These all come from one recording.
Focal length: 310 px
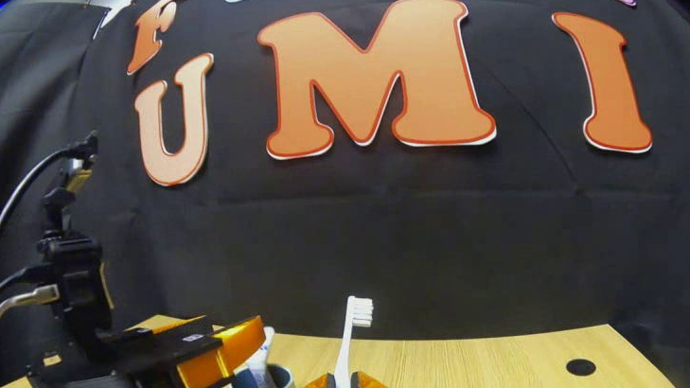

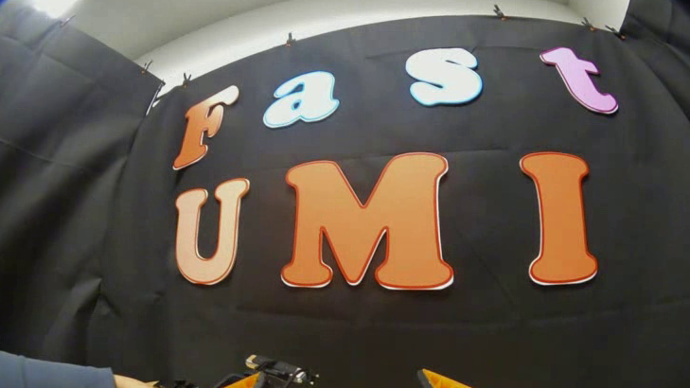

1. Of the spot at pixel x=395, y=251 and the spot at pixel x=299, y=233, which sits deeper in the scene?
The spot at pixel x=299, y=233.
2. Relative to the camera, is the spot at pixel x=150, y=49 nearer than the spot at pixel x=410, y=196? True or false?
False.
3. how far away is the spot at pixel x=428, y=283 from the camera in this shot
51.3 cm.
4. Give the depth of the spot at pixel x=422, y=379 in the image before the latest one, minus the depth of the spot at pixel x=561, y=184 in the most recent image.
-13.4 cm.
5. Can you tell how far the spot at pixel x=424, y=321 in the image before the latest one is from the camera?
46.4 cm.
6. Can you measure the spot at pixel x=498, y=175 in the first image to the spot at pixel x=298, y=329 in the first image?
48.0 cm.
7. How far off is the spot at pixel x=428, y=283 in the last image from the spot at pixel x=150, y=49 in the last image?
244.6 cm.
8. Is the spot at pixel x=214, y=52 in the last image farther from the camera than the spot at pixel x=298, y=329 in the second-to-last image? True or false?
True.
